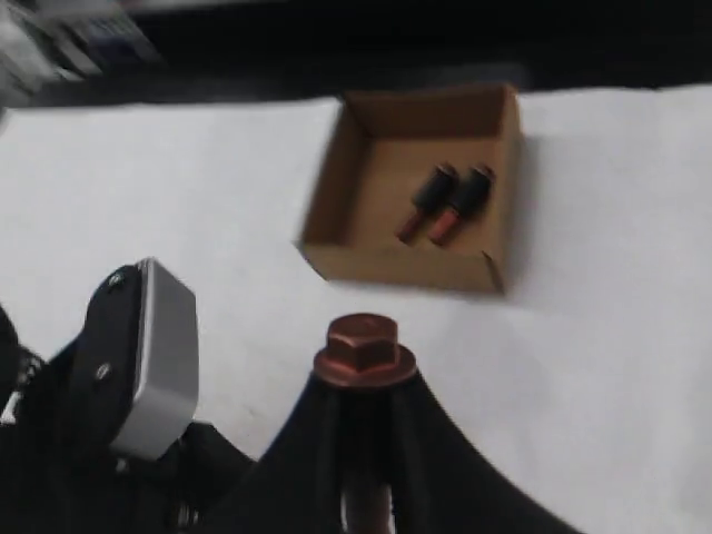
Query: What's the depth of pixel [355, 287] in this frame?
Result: Approximately 23.4 inches.
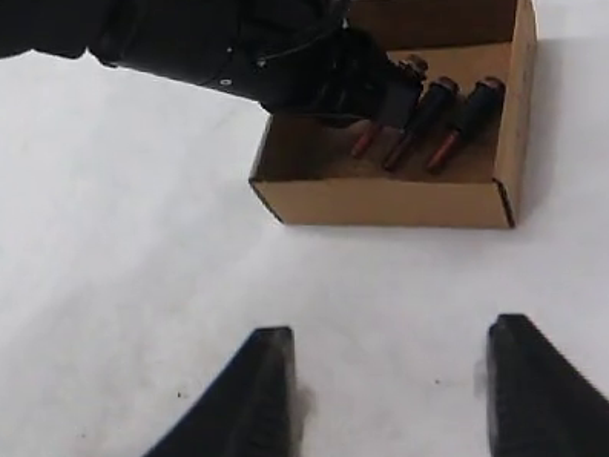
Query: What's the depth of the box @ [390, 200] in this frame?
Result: Approximately 16.0 inches.
